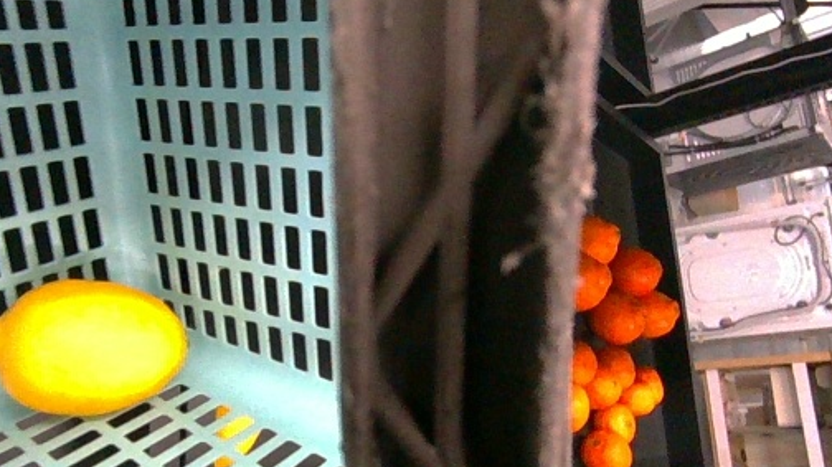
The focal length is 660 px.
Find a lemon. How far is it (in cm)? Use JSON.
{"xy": [80, 349], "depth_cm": 28.7}
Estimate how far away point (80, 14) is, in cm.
30.3
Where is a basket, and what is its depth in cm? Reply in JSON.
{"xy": [83, 68], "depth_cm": 30.9}
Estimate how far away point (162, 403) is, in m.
0.321
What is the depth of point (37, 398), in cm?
28.5
